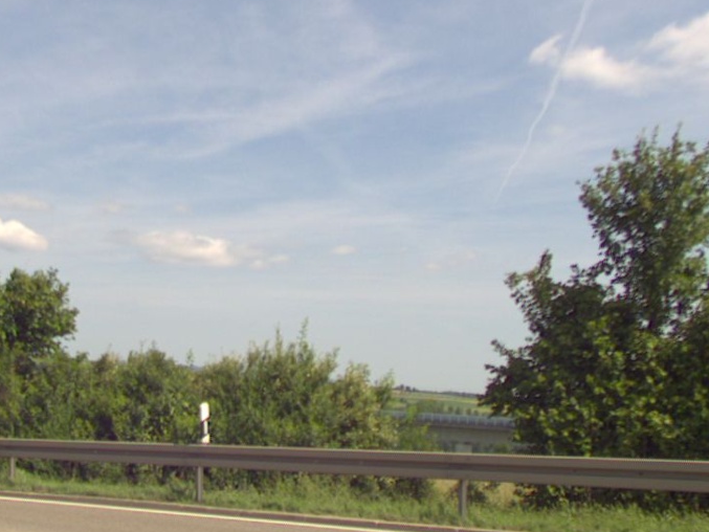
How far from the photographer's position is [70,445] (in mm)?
15687

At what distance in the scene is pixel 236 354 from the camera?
733 inches

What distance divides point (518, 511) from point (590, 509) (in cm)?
110

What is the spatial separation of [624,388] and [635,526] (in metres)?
2.69

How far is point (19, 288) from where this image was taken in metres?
22.6

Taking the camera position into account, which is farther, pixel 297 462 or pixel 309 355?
pixel 309 355

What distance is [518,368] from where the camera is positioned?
15556 millimetres

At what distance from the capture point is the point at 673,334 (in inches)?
612

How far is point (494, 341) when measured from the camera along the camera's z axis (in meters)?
16.3

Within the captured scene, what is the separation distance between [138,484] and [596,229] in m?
8.09

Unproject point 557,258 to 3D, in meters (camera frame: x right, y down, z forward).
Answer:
(2.86, -0.07, 16.19)

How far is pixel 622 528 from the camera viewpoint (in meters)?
11.6

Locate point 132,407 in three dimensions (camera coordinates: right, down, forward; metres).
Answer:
(-4.03, 2.49, 18.58)

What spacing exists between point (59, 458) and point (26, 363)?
7563 millimetres

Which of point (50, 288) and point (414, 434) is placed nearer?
point (414, 434)

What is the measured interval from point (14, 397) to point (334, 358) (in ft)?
22.2

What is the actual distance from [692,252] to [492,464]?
15.0 feet

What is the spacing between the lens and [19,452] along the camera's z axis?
16.3 metres

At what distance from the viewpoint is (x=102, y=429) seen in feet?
61.1

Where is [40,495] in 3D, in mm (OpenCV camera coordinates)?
(-4880, 3468, 15594)

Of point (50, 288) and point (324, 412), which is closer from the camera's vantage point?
point (324, 412)

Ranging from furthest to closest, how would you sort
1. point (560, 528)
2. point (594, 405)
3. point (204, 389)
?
point (204, 389) → point (594, 405) → point (560, 528)

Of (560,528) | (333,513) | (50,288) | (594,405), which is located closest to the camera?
(560,528)
